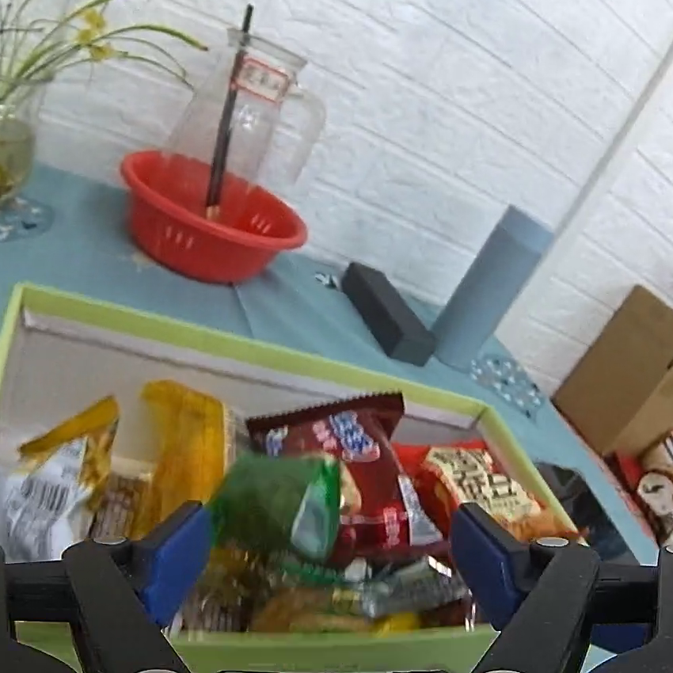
How long is the grey cylinder at <520, 241> physically?
Approximately 18.3 centimeters.
Determine the physical width of the grey cylinder at <520, 241>.
Approximately 6.0 centimeters.
For my depth test, please say which of the red snack packet at <384, 519> and the grey cylinder at <520, 241> is the farther object.
The grey cylinder.
Measure how far the grey cylinder at <520, 241> and the red snack packet at <384, 519> are from each other.
Approximately 43.6 centimeters.
